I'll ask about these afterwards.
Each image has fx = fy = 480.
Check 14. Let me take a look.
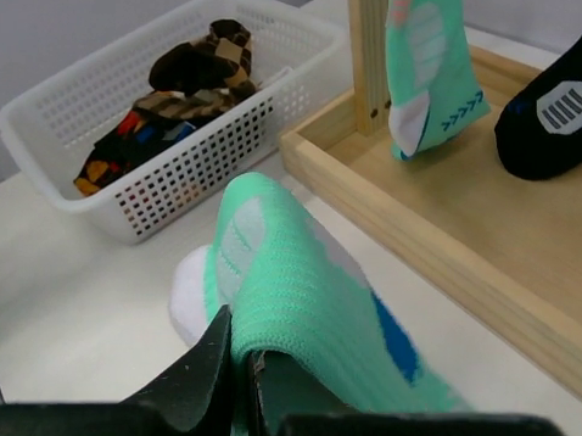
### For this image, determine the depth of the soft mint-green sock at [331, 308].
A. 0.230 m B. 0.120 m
B

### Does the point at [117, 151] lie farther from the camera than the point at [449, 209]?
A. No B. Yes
B

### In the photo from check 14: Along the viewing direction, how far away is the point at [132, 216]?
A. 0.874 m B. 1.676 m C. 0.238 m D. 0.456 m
D

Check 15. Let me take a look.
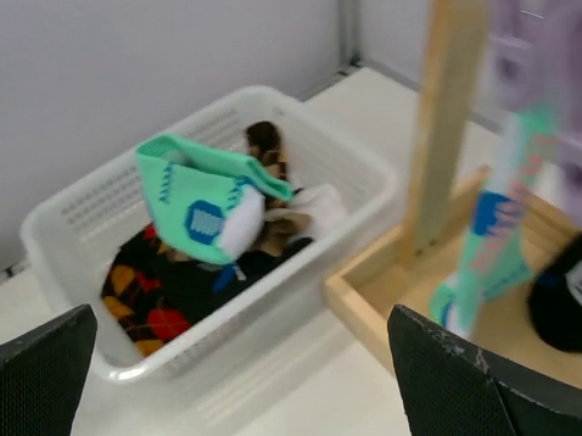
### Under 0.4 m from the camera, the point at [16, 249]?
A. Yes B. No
B

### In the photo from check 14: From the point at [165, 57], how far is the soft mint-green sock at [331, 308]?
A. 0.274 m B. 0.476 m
B

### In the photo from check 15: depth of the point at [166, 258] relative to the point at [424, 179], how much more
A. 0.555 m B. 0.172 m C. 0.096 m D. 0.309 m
C

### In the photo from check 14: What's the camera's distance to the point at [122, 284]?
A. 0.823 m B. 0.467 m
B

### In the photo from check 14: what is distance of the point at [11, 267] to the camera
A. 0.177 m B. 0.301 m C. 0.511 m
C

